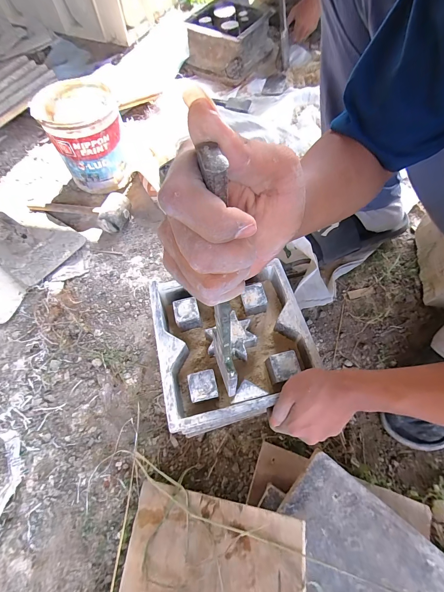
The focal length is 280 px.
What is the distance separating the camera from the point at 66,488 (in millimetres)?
451

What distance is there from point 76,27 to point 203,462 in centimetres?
148.3

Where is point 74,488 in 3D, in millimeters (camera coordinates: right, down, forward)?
(-240, 315, 450)

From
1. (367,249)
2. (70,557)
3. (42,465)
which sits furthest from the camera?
(367,249)

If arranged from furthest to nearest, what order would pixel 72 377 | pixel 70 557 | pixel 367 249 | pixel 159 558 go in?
1. pixel 367 249
2. pixel 72 377
3. pixel 70 557
4. pixel 159 558

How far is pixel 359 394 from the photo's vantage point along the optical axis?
1.064ft

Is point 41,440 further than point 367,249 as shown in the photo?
No

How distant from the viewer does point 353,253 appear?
1.993ft

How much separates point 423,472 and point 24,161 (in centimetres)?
118.8

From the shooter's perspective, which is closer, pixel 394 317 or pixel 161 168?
pixel 394 317

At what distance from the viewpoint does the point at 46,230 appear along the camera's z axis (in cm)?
68.4

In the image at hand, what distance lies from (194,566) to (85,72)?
1330 millimetres

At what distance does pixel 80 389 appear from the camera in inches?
20.53

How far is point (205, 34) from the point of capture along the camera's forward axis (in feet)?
2.968

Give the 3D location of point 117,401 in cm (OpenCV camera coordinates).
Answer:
(-19.1, 19.4, 50.5)

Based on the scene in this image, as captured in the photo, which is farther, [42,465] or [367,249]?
[367,249]

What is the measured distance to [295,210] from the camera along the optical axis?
0.162 metres

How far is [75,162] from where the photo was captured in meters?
0.657

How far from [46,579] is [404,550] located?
493mm

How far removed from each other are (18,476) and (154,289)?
0.381 m

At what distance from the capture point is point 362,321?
560 mm

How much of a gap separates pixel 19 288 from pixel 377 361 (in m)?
0.761

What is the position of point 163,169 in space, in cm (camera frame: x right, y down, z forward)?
(-14.6, -31.9, 69.4)
